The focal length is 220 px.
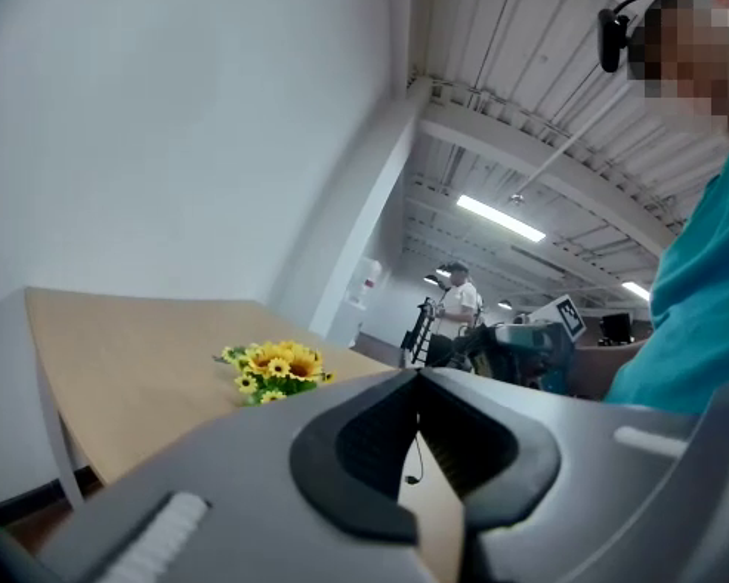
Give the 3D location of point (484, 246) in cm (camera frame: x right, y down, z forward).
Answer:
(245.6, -90.7, 410.2)

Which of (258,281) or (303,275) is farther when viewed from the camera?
(303,275)

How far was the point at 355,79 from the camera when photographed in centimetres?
93.9

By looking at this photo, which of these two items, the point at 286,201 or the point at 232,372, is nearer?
the point at 232,372

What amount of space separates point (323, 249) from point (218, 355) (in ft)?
3.355

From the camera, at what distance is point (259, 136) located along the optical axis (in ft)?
2.293

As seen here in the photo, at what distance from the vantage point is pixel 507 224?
2189 millimetres

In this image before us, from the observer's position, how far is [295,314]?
1.485 metres

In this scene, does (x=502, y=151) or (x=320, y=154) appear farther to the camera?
(x=502, y=151)

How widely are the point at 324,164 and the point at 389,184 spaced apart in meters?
0.762

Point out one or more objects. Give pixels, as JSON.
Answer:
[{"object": "ribbed white ceiling", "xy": [553, 21]}]

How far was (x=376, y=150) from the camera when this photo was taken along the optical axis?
1.447m

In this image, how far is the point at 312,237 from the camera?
1483 mm

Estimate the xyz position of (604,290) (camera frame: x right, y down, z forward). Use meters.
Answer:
(4.979, 0.155, 3.106)

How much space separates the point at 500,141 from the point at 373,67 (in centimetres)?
129.1

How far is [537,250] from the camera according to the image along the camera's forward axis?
10.571 ft

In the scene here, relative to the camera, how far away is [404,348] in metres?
4.480

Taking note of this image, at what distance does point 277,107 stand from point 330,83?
1.198 feet
